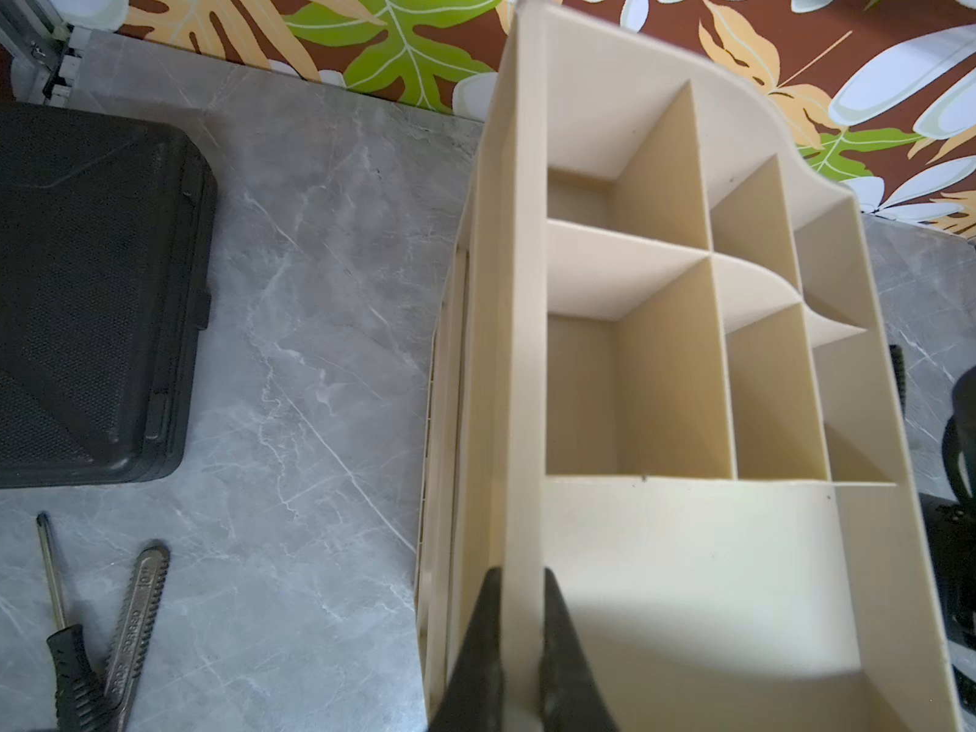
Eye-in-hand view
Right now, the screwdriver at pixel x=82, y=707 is 0.33 m from the gripper tips.
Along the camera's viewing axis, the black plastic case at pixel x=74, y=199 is 0.26 m out.
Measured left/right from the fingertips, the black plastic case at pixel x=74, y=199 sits 0.28 m to the left.
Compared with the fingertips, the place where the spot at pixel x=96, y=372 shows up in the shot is higher.
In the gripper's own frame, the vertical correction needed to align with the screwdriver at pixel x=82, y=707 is 0.19 m down.
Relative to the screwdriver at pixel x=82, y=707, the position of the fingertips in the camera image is higher.
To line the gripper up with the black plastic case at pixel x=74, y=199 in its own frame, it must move 0.06 m up.
